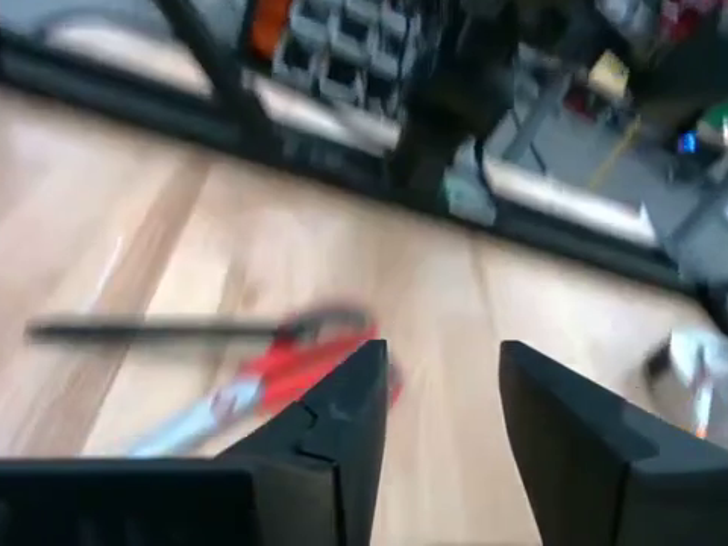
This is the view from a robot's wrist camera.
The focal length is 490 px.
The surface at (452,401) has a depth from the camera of 12 inches.
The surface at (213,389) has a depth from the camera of 10 inches.
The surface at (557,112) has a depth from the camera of 157 inches.
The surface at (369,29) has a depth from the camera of 74 inches.
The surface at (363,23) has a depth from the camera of 73 inches.
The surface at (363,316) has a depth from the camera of 13 inches.
